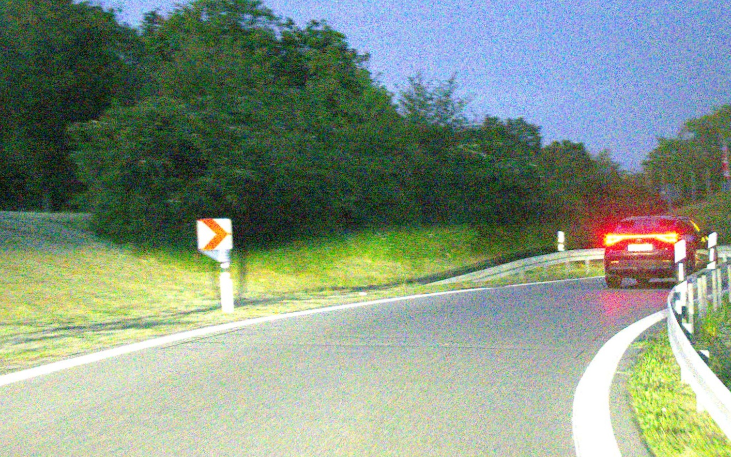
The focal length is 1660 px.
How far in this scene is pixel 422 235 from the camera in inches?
1897

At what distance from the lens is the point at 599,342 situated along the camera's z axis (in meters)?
22.1

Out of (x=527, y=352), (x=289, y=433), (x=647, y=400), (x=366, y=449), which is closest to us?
(x=366, y=449)

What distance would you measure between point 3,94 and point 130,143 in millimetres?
4105

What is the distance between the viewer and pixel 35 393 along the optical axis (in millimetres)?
15034

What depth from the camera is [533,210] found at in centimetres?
5553

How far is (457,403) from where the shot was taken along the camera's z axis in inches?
578

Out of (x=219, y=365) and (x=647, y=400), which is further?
(x=219, y=365)

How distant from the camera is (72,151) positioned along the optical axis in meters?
46.4

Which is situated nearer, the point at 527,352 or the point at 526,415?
the point at 526,415

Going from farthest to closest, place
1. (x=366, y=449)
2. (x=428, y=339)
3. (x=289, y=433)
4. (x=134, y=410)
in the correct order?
(x=428, y=339) > (x=134, y=410) > (x=289, y=433) > (x=366, y=449)

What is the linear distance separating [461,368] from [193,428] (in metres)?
5.91

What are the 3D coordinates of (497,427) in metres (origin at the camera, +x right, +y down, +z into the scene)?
(1.03, 1.54, 12.98)

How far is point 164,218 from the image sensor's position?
36.3m

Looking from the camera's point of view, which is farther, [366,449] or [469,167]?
[469,167]

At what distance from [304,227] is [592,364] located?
2118 cm

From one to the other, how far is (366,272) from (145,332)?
19.4 metres

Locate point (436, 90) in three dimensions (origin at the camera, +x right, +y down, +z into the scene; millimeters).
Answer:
(2821, -5406, 65668)

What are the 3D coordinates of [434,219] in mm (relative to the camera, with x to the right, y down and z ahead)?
(1991, -273, 47855)

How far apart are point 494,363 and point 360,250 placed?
26747 mm

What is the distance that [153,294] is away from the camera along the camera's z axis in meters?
32.0

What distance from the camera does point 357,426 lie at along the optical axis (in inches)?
505

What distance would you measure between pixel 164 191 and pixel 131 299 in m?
6.66
